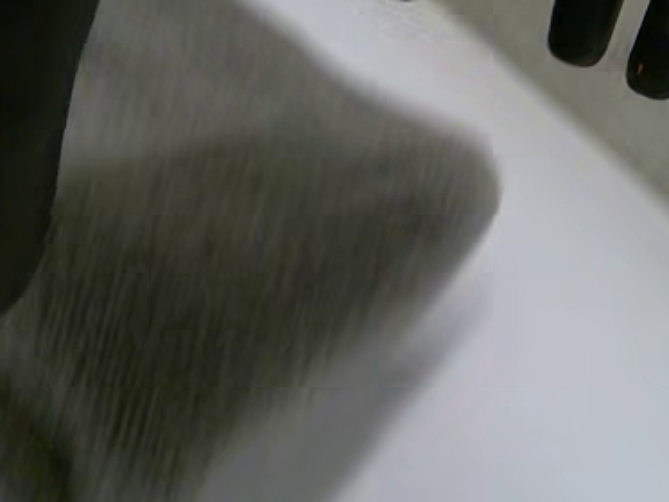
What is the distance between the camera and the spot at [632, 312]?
48.1 centimetres

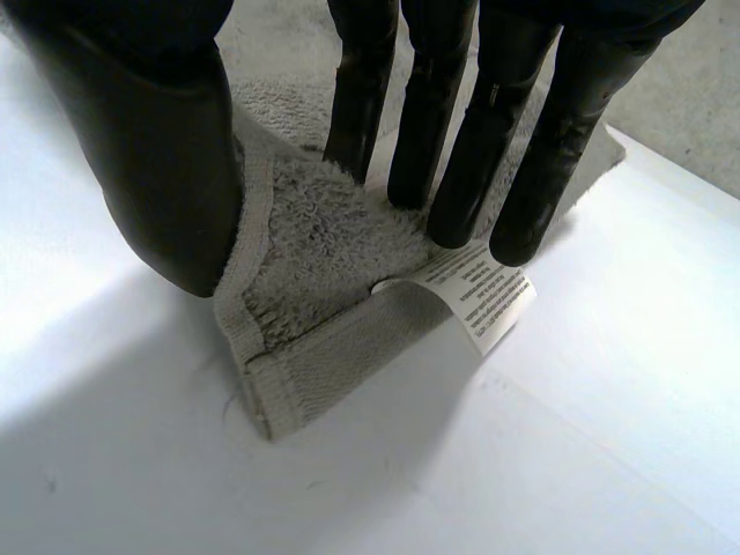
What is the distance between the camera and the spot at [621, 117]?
56.0 centimetres

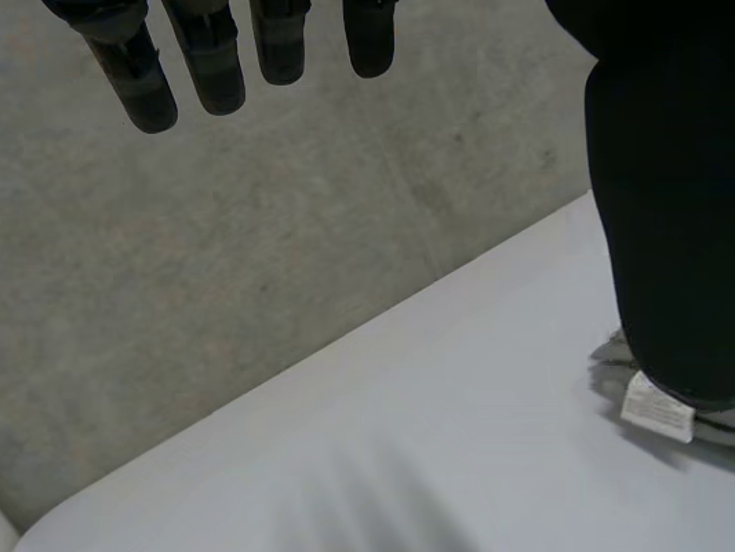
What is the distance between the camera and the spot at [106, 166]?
58.9 centimetres

